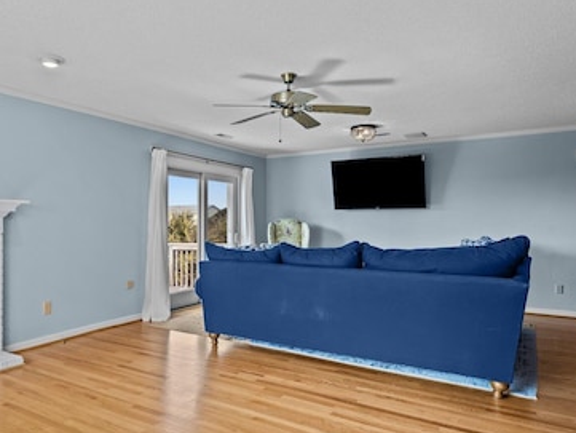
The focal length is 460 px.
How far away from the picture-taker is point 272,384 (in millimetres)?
3263

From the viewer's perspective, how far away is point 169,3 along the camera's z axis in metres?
2.35

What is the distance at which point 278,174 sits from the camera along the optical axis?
8.04 metres

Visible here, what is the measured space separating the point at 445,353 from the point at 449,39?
2.07 meters

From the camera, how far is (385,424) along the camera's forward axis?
8.93ft

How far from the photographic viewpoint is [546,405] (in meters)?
3.14

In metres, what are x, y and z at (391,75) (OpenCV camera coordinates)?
(0.78, -1.11, 3.79)

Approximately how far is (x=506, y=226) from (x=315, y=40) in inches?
181

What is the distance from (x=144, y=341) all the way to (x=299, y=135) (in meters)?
3.36

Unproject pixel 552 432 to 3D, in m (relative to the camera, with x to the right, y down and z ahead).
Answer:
(1.40, 1.17, 2.74)

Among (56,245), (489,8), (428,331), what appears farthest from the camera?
(56,245)

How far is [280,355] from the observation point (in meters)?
3.99

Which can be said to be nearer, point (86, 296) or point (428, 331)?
point (428, 331)

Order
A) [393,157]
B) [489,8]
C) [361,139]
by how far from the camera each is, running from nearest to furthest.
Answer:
[489,8] → [361,139] → [393,157]

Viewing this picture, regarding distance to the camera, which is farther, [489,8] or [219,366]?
[219,366]

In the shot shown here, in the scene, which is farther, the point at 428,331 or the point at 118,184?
the point at 118,184

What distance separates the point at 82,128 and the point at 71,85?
0.80 metres

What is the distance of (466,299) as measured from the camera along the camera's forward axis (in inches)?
127

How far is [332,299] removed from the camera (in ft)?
12.0

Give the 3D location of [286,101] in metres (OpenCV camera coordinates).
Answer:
(-0.04, -0.89, 3.61)

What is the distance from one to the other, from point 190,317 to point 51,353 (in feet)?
6.23

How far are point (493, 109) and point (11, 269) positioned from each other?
4.93 meters

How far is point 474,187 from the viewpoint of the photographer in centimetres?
666
